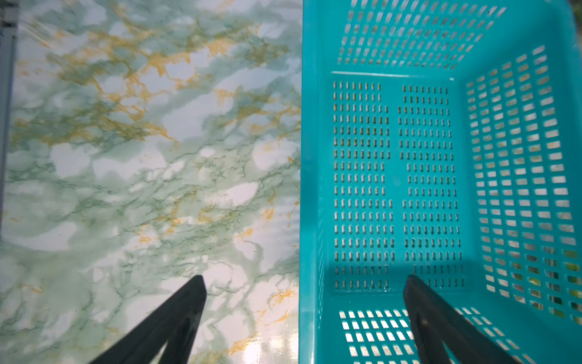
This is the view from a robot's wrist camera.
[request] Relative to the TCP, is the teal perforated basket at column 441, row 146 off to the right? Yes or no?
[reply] yes
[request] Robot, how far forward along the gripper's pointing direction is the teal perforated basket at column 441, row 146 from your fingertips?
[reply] 205 mm
